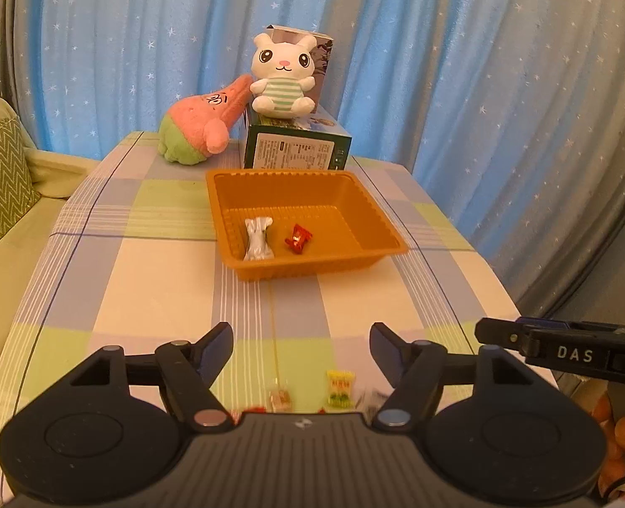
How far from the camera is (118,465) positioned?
0.039 m

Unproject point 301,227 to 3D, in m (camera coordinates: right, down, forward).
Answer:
(-0.017, -0.042, 0.499)

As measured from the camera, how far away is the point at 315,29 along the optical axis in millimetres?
703

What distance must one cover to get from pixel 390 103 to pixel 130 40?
862mm

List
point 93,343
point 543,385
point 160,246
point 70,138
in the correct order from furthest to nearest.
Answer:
point 70,138
point 160,246
point 93,343
point 543,385

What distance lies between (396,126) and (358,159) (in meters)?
0.177

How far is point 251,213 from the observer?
52.5cm

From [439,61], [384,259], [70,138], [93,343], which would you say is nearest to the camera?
[93,343]

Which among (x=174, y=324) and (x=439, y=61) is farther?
(x=439, y=61)

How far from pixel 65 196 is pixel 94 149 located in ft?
0.753

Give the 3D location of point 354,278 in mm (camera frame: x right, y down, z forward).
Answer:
(64, 37, 476)

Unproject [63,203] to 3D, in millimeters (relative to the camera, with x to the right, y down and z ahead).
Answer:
(-950, -194, 904)

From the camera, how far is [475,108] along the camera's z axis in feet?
2.647

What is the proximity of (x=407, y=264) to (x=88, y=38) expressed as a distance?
123.2cm

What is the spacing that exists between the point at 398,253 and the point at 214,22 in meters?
0.833

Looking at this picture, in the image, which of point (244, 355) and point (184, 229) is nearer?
point (244, 355)

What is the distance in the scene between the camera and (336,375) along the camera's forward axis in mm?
336

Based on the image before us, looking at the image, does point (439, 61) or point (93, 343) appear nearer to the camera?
point (93, 343)

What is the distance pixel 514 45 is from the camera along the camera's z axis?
62.4 cm

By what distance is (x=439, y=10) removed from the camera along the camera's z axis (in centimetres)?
58.6

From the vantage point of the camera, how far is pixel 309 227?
0.538m

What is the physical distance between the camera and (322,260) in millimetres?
397

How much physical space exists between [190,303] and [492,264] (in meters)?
1.228
